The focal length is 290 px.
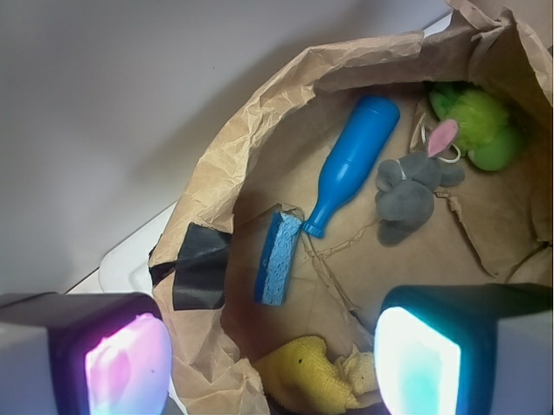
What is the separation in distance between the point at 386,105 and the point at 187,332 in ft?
0.630

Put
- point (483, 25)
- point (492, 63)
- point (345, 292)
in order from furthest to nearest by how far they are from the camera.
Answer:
point (345, 292)
point (492, 63)
point (483, 25)

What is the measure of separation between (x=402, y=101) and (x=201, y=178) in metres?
0.176

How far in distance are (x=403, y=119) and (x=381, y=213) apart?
0.306 feet

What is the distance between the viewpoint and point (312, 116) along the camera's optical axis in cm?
21.6

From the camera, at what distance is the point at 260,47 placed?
145 mm

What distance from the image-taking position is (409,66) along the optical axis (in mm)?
161

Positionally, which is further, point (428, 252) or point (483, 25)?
point (428, 252)

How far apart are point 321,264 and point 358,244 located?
3.4 cm

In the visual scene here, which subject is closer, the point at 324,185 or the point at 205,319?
the point at 205,319

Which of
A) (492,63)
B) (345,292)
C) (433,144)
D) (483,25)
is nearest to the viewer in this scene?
(483,25)

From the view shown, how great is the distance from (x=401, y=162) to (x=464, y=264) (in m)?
0.100

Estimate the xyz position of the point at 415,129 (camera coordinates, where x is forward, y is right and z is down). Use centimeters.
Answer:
(21.0, 11.4, -6.2)

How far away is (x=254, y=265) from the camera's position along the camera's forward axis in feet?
0.762

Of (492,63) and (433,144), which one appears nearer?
(492,63)

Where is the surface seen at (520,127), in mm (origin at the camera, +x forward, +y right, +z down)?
(186, 183, -60)

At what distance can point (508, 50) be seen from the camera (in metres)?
0.127

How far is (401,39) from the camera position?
0.134 m

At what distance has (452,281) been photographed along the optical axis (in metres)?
0.214

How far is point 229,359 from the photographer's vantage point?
0.443 feet

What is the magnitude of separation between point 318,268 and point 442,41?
165 mm

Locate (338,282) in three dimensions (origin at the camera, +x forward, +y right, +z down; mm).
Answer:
(224, 59, 56)

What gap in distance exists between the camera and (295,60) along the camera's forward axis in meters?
0.137
